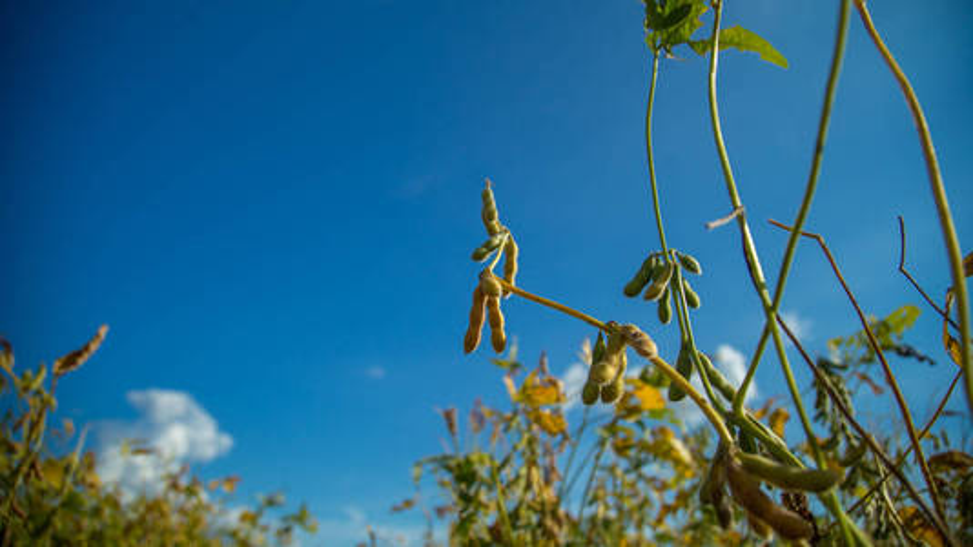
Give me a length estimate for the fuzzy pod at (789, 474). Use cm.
3.9
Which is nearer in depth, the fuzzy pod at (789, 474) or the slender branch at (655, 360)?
fuzzy pod
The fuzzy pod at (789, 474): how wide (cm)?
0.9
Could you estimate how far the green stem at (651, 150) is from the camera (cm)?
38.4
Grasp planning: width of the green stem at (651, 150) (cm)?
0.3
